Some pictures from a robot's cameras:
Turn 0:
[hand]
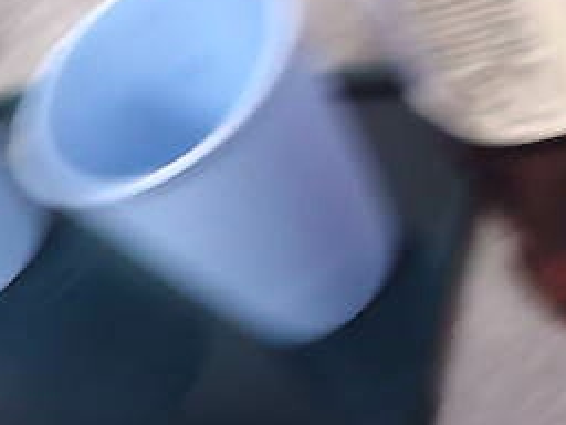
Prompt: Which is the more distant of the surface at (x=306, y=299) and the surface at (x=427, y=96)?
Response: the surface at (x=306, y=299)

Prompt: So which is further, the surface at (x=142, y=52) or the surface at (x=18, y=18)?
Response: the surface at (x=18, y=18)

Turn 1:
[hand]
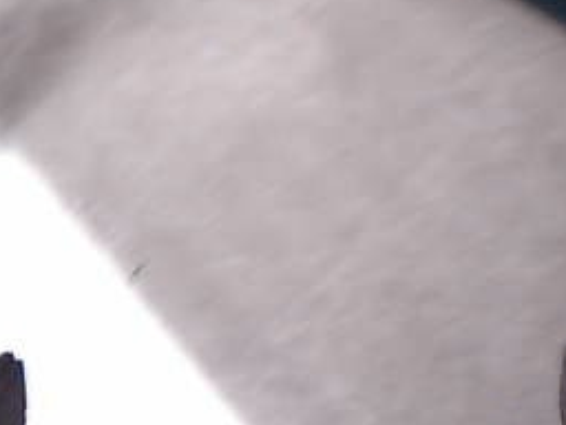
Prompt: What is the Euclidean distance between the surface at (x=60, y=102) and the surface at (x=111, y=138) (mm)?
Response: ~46 millimeters

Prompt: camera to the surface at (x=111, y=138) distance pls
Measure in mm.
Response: ~474 millimeters

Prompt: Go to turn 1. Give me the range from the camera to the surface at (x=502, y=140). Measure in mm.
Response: ~367 millimeters

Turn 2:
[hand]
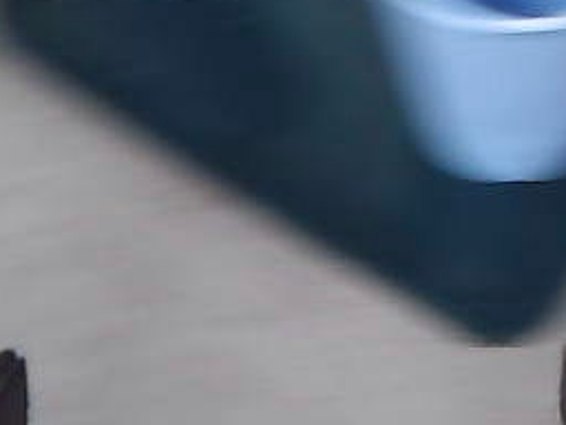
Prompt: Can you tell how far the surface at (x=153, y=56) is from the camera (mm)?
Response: ~387 millimeters

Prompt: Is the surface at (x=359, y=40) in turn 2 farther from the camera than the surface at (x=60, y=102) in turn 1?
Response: no

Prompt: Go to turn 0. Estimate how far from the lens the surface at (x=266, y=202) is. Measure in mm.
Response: ~263 millimeters

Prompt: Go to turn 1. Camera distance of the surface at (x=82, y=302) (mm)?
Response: ~441 millimeters

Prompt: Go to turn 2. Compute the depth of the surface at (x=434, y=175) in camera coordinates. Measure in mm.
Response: ~347 millimeters

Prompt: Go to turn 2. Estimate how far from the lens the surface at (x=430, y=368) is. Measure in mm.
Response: ~323 millimeters

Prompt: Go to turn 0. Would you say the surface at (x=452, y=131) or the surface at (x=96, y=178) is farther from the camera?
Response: the surface at (x=96, y=178)

